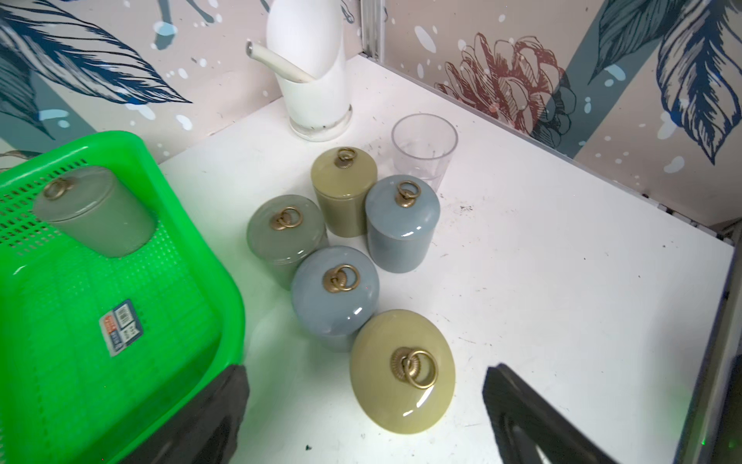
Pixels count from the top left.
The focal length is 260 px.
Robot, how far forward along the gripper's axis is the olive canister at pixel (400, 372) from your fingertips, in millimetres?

60

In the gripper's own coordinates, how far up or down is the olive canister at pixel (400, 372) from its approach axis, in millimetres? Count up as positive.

-82

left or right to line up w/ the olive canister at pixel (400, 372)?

right

